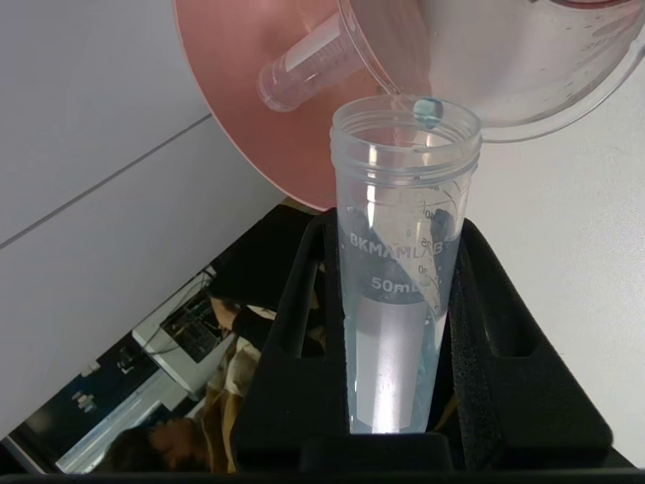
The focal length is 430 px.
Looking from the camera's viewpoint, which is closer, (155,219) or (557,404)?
(557,404)

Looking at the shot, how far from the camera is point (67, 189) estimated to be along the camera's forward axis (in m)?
0.356

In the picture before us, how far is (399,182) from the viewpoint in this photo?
9.2cm

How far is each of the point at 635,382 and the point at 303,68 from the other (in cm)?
30.5

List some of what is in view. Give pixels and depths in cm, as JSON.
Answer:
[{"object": "emptied blue tube", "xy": [401, 268], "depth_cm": 10.2}]

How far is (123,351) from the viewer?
98.93 inches

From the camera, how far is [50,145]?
1.029ft

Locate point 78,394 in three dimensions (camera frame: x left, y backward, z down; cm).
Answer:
(129.4, -240.2, 81.0)

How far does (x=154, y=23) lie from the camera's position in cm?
31.1

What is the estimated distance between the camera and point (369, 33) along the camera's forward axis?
153mm

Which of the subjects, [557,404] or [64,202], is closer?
[557,404]

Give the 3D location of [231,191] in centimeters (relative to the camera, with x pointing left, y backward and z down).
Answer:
(12.6, -61.7, -7.1)

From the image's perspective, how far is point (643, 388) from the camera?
11.23 inches

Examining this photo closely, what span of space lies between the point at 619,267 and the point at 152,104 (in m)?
0.360

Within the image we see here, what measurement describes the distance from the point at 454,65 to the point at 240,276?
996mm

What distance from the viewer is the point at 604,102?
0.191 metres

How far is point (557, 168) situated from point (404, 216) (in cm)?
17.7

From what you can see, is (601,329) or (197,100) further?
(197,100)
